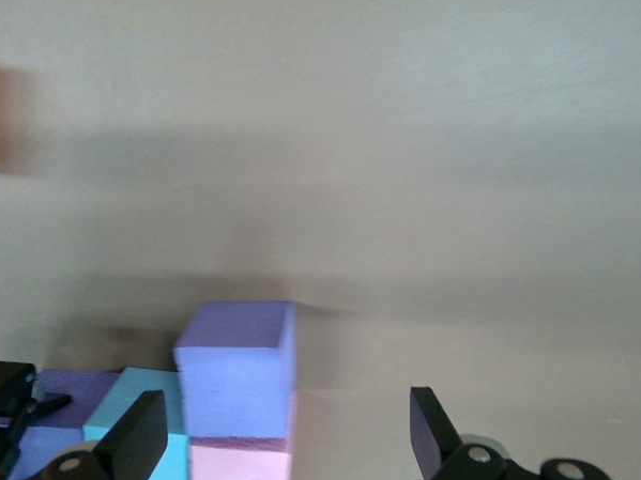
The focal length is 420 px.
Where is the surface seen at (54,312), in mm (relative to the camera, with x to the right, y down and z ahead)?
(-181, 49, 276)

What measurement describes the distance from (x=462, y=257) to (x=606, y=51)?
138mm

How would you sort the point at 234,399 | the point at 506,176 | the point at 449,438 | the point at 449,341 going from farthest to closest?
the point at 449,341
the point at 506,176
the point at 234,399
the point at 449,438

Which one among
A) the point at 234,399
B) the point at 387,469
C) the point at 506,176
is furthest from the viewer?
the point at 387,469

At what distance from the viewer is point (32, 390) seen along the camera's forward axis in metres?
0.239

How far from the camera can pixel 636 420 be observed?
0.991 feet

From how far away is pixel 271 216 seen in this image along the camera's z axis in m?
0.256

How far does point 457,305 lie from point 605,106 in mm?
145

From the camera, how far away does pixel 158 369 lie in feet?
0.945

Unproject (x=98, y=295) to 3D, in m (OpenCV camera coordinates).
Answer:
(-0.147, 0.037, 0.272)

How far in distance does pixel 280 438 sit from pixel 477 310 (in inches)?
5.93

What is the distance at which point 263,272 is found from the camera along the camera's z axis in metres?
0.266

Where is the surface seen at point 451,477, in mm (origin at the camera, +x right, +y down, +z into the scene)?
(30, 55, 95)

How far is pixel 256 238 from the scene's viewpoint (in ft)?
0.852

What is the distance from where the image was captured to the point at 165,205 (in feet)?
0.832

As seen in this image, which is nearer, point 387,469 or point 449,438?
point 449,438

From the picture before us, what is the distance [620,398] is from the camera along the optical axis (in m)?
0.296

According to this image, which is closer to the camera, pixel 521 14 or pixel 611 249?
pixel 521 14

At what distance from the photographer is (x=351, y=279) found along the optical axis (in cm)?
26.9

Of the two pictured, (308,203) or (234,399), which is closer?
(234,399)

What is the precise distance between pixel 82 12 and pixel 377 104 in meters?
0.170

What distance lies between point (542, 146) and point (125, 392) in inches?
11.69

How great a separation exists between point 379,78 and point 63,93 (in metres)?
0.182
